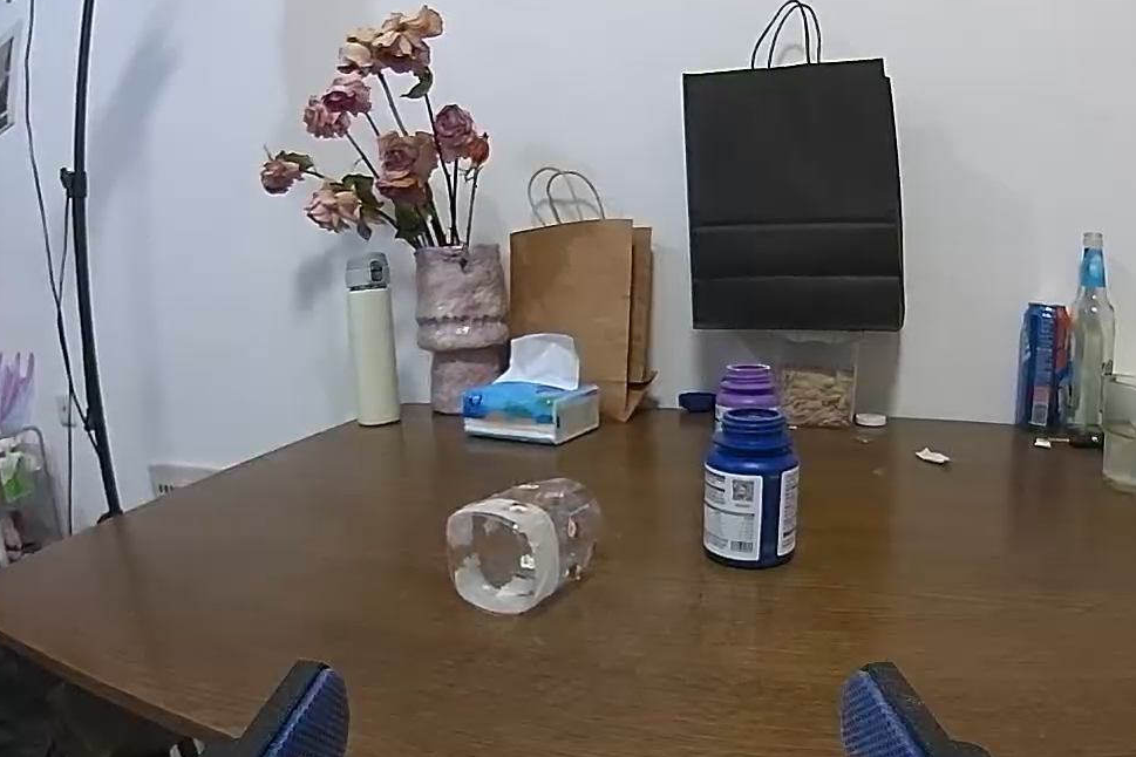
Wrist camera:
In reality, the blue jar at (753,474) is six centimetres wide.
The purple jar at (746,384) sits sixty-six centimetres from the camera.
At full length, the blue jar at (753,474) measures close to ten centimetres.
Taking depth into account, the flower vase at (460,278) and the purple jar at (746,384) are forty-seven centimetres apart.
